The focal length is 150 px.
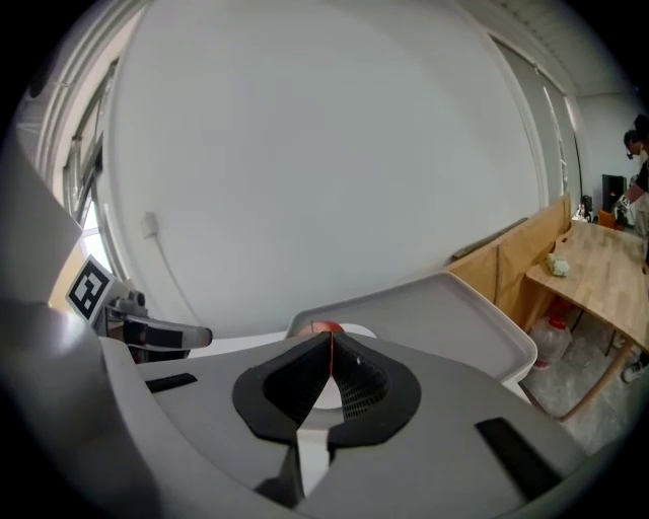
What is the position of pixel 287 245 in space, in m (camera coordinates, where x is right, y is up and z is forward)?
(-0.128, 0.038, 0.450)

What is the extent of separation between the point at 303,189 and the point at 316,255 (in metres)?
0.20

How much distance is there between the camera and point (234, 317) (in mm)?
527

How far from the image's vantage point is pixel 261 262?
18.22 inches

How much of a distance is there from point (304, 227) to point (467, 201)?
58.5 cm

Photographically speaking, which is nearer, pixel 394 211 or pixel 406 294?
pixel 406 294

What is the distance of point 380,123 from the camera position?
0.35 meters

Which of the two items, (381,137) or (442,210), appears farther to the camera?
(442,210)

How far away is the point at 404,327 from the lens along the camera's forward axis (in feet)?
0.77

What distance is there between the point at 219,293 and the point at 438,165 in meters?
0.89

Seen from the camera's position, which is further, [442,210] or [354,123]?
[442,210]

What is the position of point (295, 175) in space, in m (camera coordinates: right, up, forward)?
(-0.096, 0.230, 0.390)

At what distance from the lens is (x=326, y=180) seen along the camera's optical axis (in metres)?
0.40

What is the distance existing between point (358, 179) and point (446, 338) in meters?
0.42

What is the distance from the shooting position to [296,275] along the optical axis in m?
0.48

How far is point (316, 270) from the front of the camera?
478 mm

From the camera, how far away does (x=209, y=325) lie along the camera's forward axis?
21.40 inches

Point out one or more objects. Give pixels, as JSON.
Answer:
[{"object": "wooden bench", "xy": [597, 269]}, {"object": "apple", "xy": [325, 327]}]
